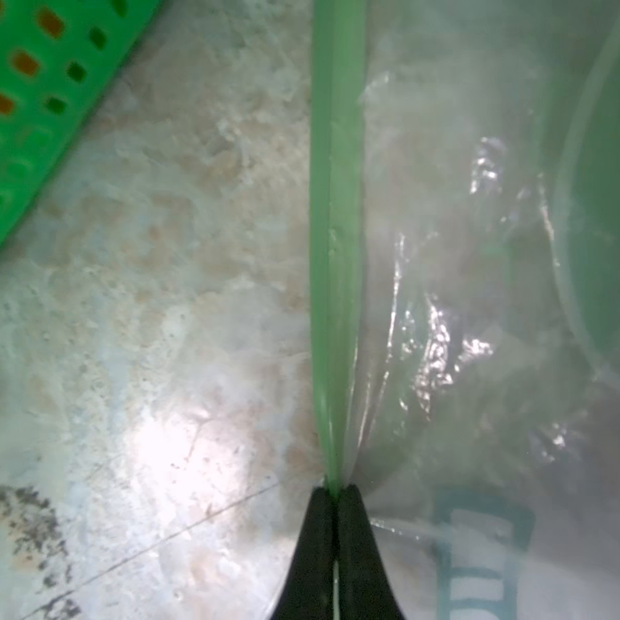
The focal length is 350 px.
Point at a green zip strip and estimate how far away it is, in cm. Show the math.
Location: (342, 218)
Endpoints: (310, 247), (361, 248)
Span in the image = sqrt((361 - 310)**2 + (248 - 247)**2) = 51 px
Real span ~ 1.4 cm
Distance from the camera = focal length * real span / span in the image = 350 * 1.4 / 51 = 9.6 cm
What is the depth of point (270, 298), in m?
0.094
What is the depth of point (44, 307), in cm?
9.4
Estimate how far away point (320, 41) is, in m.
0.088
